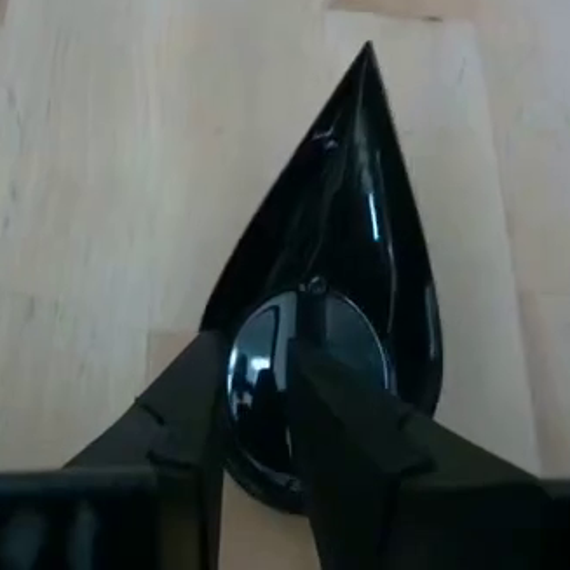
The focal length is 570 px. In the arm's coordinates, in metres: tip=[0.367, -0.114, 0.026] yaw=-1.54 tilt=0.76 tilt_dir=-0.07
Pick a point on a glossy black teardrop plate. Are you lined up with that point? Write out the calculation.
Glossy black teardrop plate: pixel (328, 281)
Where the gripper would land if lowered vertically: (262, 359)
Gap right in the image ≈ 0.013 m
Gap up in the image ≈ 0.015 m
Image right, in the arm's axes = (cos(yaw), sin(yaw)) = (cos(-1.54), sin(-1.54)) = (0.031, -1.000)
Image up, in the arm's axes = (-sin(yaw), cos(yaw)) = (1.000, 0.031)
Move = gap right × image right + gap up × image up = 0.013 × (0.031, -1.000) + 0.015 × (1.000, 0.031) = (0.015, -0.013) m
Target = tip + move = (0.367, -0.114) + (0.015, -0.013) = (0.382, -0.127) m
Distance to move = √(0.015² + (-0.013)²) = 0.01985 m
Lined up (within 0.02 m)? 0.01985 < 0.02, so yes
